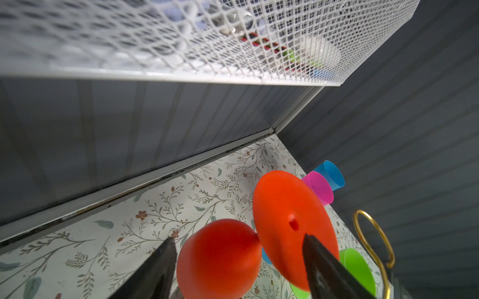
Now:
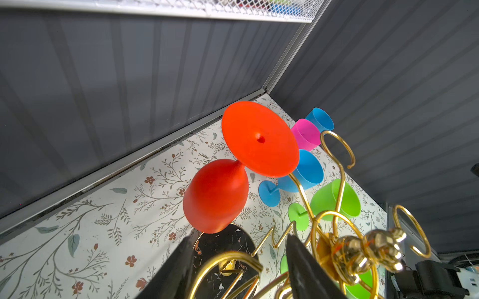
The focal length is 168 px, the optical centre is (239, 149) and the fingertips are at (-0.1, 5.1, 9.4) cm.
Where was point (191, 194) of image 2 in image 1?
[190, 259]
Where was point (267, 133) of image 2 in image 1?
[302, 216]
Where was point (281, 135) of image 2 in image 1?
[317, 221]
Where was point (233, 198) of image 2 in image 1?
[242, 280]
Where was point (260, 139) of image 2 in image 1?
[293, 223]
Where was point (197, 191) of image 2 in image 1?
[200, 259]
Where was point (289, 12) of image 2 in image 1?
[326, 76]
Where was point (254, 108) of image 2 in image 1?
[289, 182]
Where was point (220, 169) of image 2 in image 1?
[232, 238]
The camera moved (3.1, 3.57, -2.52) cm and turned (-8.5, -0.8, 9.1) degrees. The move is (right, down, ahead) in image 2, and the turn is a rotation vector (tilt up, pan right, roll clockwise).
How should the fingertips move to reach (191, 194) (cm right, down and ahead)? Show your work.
In image 1: (190, 259)
Lens distortion: small
Corrected for the turn = (190, 259) rotated by (8.5, 0.8, -9.1) degrees = (211, 232)
Shift in y = 232 − 194 = 38 px
Pixels from centre = 232 − 149 = 83 px
Depth = (focal length × move down − pixels from centre × move ahead) ÷ shift = (168 × 3.57 − 83 × (-2.52)) ÷ 38 = (599.76 − (-209.16)) ÷ 38 = 808.92 ÷ 38 = 21.3 cm
Right of the camera ≈ -6.1 cm
Down from the camera ≈ 5.4 cm
From the fingertips = (right, down, depth) − fingertips = (-6.1, 5.4, 21.3) − (-0.1, 5.1, 9.4) = (-6.0, 0.3, 11.9) cm
Between the fingers? no
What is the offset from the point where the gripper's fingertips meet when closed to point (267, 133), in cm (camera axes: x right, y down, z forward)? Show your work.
In image 1: (302, 216)
Lens distortion: small, but non-square pixels can throw off triangulation
Depth ≈ 15.3 cm
Right of the camera = (x − centre x) × depth ÷ focal length = (267 − 239) × 15.3 ÷ 168 = 2.6 cm
Down from the camera = (y − centre y) × depth ÷ focal length = (133 − 149) × 15.3 ÷ 168 = -1.5 cm
From the fingertips = (right, down, depth) − fingertips = (2.6, -1.5, 15.3) − (-0.1, 5.1, 9.4) = (2.7, -6.6, 5.9) cm
Between the fingers? no
